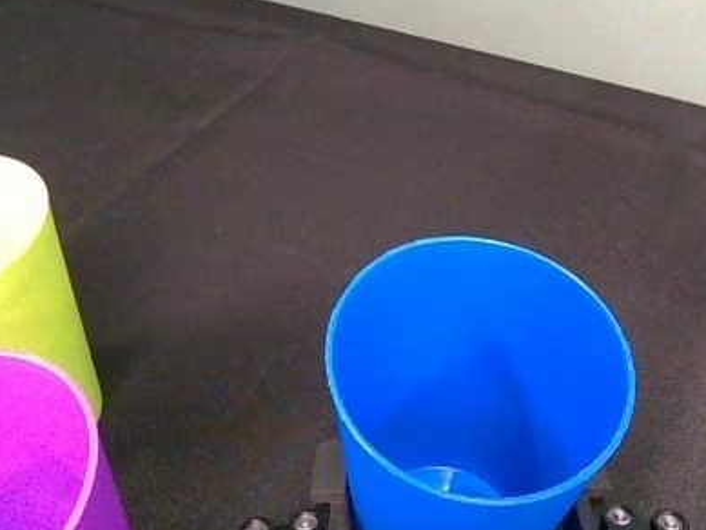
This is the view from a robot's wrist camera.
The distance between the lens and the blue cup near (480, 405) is 18 centimeters.
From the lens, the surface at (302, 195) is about 31 centimeters away.
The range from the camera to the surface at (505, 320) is 16 centimeters.
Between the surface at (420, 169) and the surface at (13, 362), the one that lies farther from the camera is the surface at (420, 169).
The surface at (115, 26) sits 44 centimeters from the camera.
